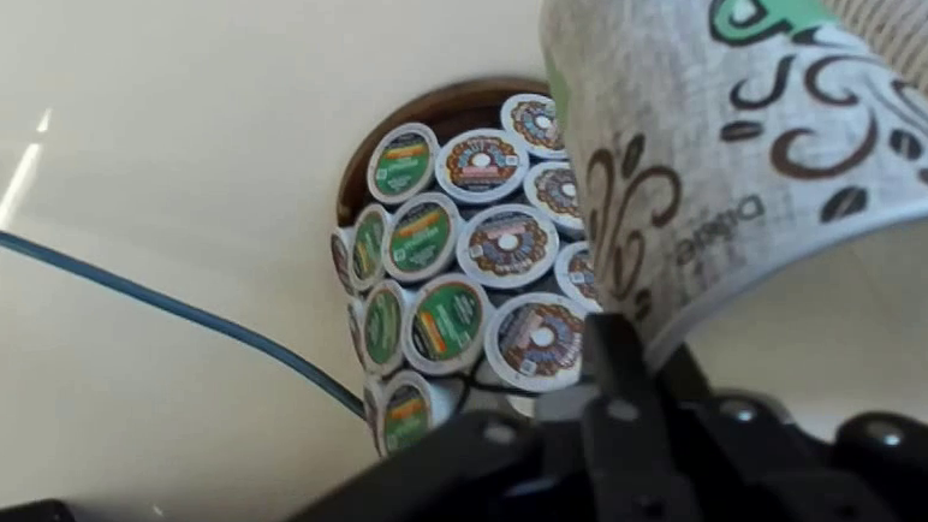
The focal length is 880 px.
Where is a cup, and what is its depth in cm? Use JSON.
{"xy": [814, 239], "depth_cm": 13.1}
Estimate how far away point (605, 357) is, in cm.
14.8
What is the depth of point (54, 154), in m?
0.524
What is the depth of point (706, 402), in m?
0.130
